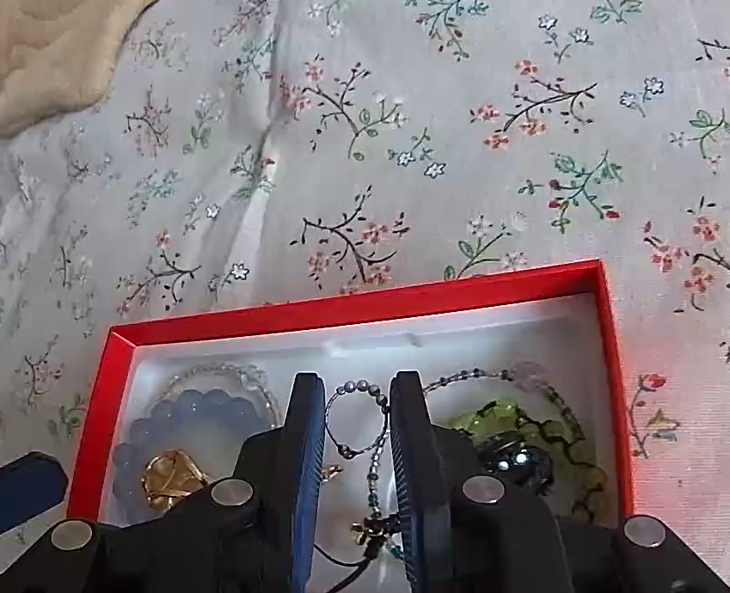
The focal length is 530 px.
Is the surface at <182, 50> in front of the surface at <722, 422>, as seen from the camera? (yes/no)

No.

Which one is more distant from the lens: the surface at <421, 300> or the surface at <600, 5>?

The surface at <600, 5>.

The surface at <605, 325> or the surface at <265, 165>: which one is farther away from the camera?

The surface at <265, 165>.

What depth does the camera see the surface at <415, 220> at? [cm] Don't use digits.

Twenty-three centimetres.

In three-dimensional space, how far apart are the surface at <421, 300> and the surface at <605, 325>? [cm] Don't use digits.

Five centimetres.

